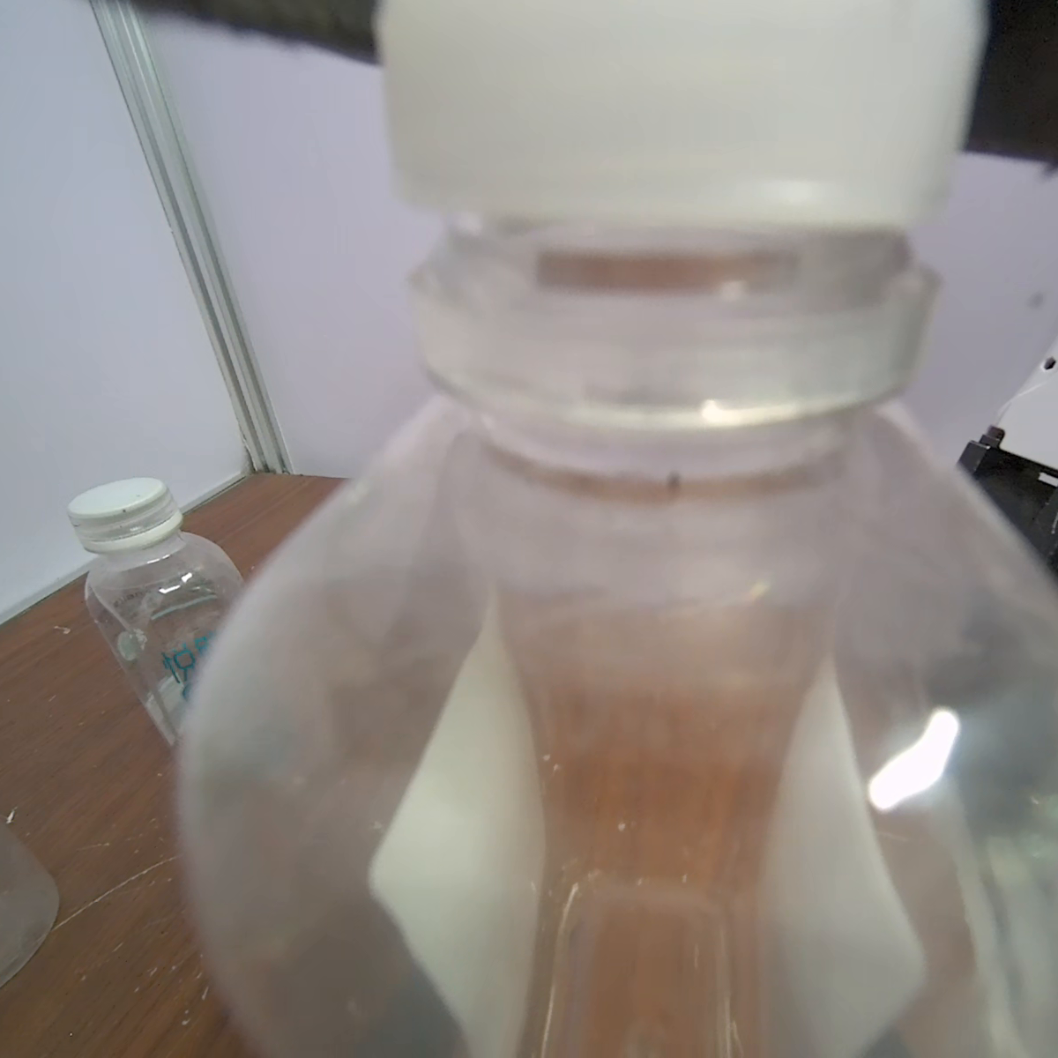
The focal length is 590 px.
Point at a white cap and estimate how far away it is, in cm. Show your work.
Pixel: (124, 516)
Opposite edges: (116, 481), (133, 550)
Size in the image = sqrt((133 - 116)^2 + (550 - 481)^2) = 71 px
True size ≈ 3.4 cm
Depth = focal length * true size / size in the image = 590 * 3.4 / 71 = 28.3 cm
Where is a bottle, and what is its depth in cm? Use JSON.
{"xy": [165, 582], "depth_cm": 28.0}
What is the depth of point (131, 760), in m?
0.36
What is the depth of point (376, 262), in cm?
58.3
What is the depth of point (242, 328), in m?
0.64
